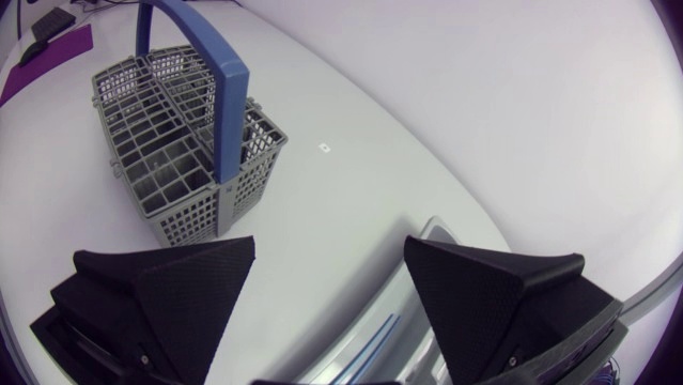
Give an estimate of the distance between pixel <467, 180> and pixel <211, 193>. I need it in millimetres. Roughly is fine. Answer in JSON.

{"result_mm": 595}

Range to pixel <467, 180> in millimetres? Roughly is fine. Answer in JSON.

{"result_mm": 575}

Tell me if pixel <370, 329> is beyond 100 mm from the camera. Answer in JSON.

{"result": true}

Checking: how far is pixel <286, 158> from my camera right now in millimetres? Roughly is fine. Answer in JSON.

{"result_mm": 363}

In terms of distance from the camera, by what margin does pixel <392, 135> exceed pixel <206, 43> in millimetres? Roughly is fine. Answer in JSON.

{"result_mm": 434}

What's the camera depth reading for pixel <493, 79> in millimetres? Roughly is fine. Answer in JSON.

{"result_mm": 416}

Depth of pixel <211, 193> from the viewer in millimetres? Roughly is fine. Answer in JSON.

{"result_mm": 160}

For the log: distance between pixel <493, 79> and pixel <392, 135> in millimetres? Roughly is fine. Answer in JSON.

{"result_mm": 274}

